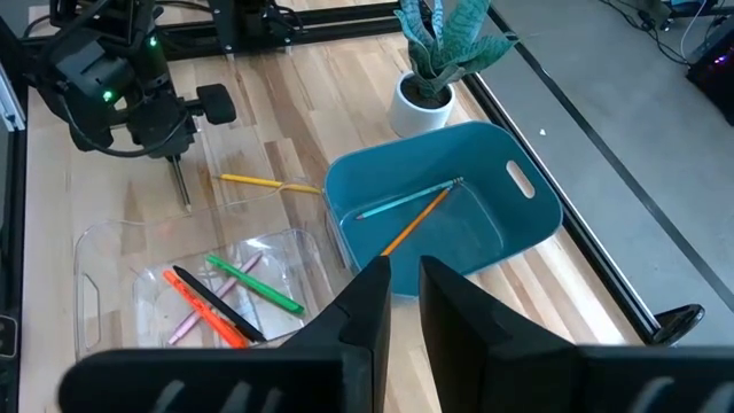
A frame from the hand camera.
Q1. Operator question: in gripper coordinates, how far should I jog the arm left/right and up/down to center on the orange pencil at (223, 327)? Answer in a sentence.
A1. To center the orange pencil at (223, 327) on the tool axis, the gripper moves 19.2 cm to the left and 23.4 cm down.

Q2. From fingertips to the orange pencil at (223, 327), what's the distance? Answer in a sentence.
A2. The gap between the jaw tips and the orange pencil at (223, 327) is about 40.4 cm.

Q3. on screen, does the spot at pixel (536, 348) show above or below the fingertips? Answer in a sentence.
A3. The spot at pixel (536, 348) appears below the fingertips in the picture.

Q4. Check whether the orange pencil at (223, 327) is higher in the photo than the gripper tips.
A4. No.

